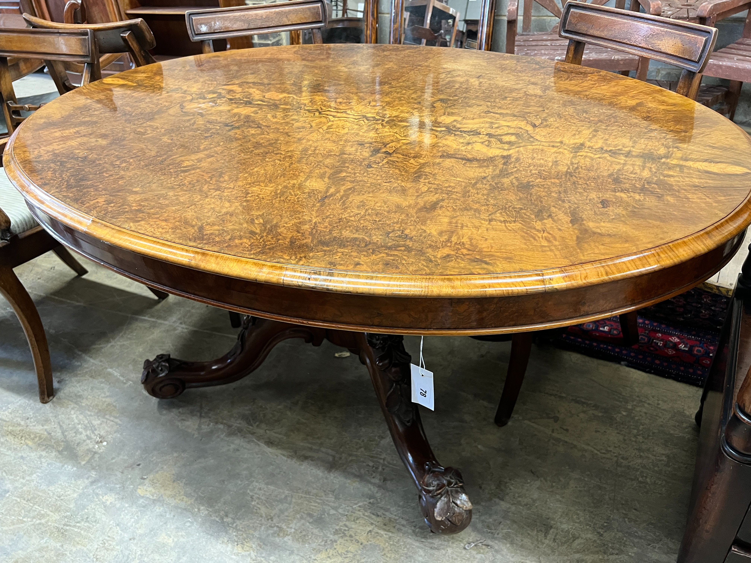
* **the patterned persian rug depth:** 2.00 m
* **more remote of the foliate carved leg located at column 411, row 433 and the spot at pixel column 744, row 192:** The foliate carved leg located at column 411, row 433
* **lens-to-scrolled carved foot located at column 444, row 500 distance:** 1.46 m
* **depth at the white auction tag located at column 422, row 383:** 1.39 m
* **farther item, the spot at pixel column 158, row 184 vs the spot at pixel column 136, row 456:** The spot at pixel column 136, row 456
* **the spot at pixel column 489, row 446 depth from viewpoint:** 1.70 m
